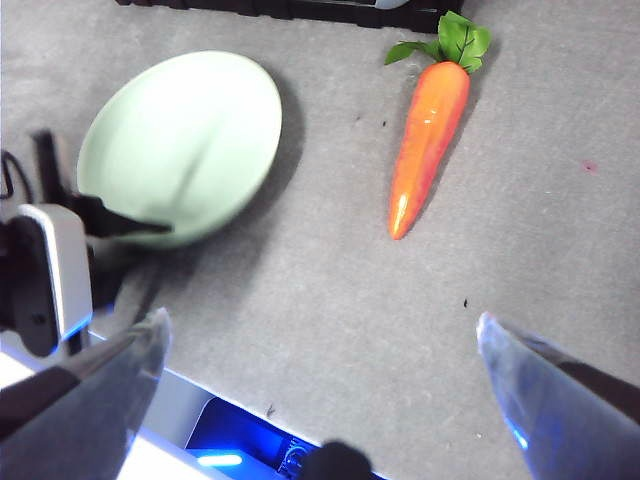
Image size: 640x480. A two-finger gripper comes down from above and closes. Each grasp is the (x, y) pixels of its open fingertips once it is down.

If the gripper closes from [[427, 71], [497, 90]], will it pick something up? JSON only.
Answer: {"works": false, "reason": "slips"}

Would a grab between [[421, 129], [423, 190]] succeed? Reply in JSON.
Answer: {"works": false, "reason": "too_narrow"}

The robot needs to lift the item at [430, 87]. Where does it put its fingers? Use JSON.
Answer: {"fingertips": [[390, 152], [456, 166]]}

